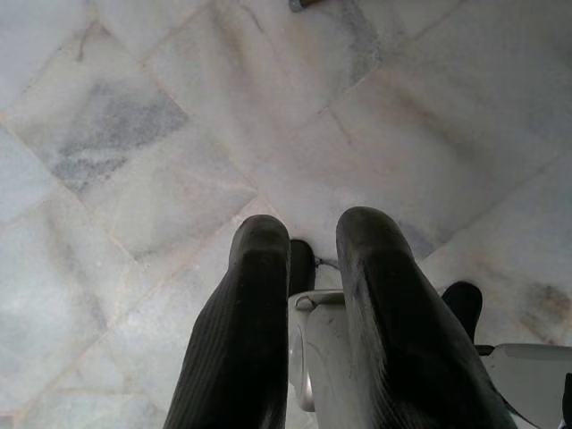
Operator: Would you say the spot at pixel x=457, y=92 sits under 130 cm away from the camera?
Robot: Yes
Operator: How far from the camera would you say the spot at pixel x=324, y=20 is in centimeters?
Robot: About 64.6 cm
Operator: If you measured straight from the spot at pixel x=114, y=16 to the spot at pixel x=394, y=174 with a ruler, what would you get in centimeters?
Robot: About 57.2 cm
